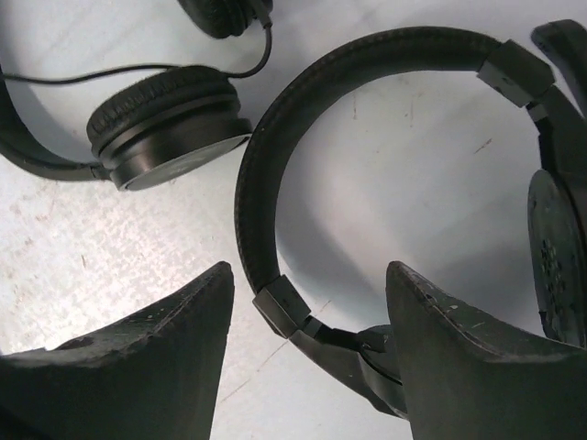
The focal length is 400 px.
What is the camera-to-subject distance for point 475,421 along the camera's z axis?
6.7 centimetres

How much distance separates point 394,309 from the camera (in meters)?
0.129

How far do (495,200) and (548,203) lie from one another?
1.59 inches

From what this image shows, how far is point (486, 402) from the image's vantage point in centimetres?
6.2

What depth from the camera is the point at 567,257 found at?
0.142 m

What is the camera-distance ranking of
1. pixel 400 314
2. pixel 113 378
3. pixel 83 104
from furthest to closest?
pixel 83 104 → pixel 400 314 → pixel 113 378

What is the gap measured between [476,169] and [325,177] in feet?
0.251

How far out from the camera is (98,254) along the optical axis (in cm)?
24.1

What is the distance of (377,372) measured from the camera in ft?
0.519

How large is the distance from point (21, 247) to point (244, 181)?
163mm

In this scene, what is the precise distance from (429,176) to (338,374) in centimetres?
10.7

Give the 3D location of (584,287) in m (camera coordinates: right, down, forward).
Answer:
(0.102, 0.024, 0.133)

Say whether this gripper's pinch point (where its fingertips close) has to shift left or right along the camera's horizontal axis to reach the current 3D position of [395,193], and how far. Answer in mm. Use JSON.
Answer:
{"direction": "right", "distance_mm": 48}

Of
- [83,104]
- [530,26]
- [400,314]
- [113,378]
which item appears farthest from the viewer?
[83,104]

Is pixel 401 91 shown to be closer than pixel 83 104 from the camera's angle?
Yes

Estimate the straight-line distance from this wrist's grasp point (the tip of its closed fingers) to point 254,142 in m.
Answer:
0.065

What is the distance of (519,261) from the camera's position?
0.199m

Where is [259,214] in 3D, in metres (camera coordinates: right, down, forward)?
(-0.016, -0.003, 0.188)

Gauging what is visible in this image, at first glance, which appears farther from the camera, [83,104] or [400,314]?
[83,104]

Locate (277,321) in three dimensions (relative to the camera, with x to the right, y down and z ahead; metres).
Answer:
(-0.007, 0.048, 0.187)

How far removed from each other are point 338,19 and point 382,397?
0.175 m

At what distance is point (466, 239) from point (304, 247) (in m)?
0.085

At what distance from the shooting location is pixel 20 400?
47mm

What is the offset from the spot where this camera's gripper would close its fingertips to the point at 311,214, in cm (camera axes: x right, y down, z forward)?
(0.4, -2.1, 6.4)

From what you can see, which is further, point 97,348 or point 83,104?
point 83,104

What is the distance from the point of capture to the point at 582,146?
14.1cm

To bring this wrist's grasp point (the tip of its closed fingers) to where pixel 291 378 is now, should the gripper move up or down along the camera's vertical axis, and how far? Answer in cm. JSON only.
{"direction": "down", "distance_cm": 7.5}
